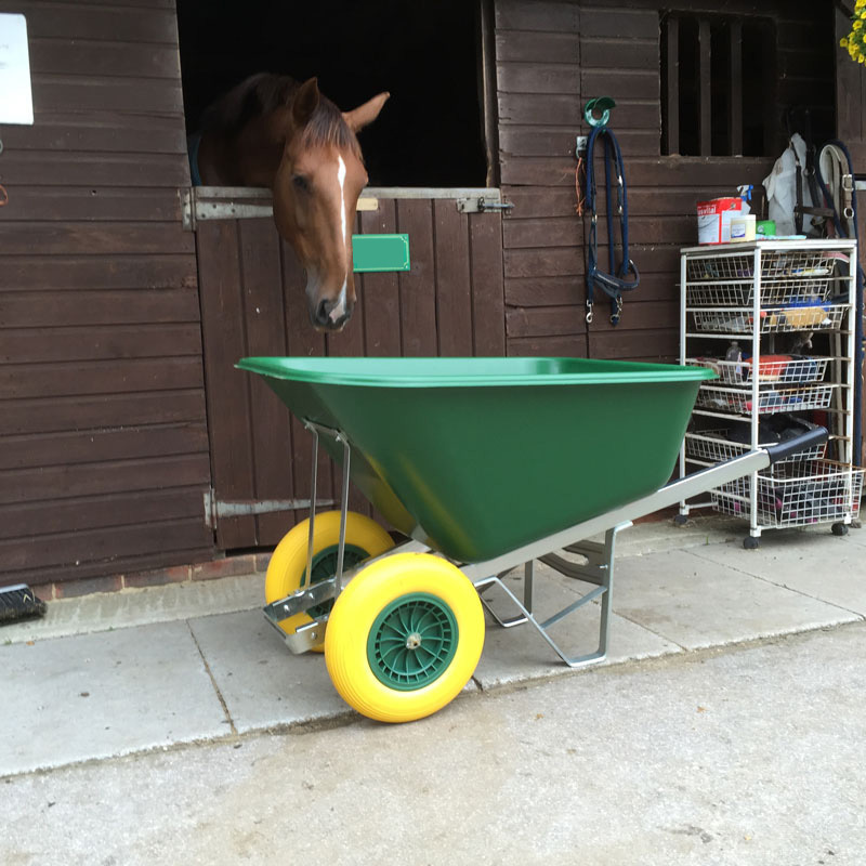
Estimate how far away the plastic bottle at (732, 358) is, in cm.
443.4
